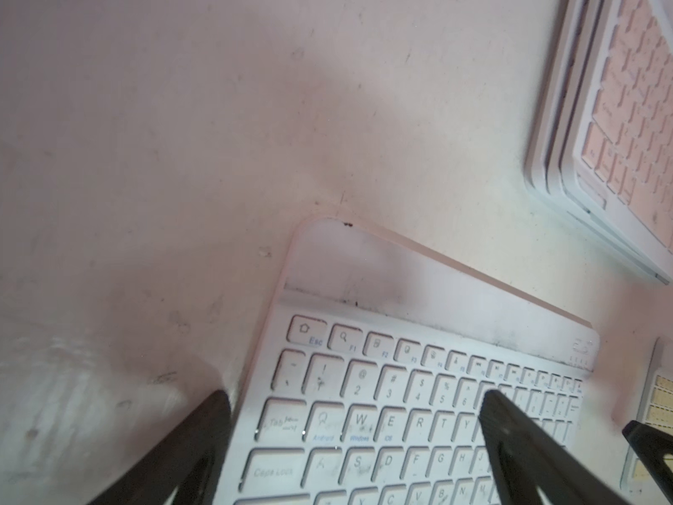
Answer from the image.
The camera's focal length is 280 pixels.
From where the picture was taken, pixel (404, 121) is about 11.7 centimetres away.
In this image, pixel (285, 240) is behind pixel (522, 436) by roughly 3.0 centimetres.
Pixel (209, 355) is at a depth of 9.6 centimetres.
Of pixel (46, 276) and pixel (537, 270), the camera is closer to pixel (46, 276).
